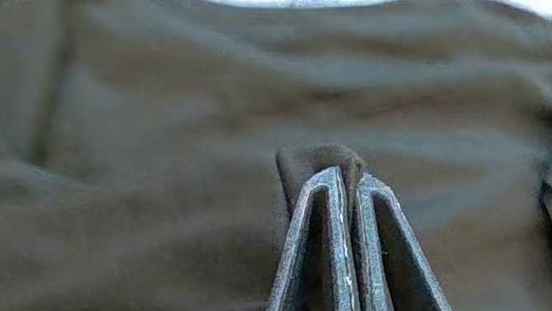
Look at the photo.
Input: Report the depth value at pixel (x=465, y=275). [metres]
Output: 0.228 metres
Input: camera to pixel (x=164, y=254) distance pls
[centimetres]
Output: 19.9 centimetres
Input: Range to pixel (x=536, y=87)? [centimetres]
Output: 27.2 centimetres
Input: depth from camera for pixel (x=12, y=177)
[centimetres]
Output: 21.5 centimetres
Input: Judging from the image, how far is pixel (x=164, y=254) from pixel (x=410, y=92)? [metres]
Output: 0.142 metres
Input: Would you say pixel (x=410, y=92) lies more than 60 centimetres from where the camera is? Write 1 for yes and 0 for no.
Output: 0
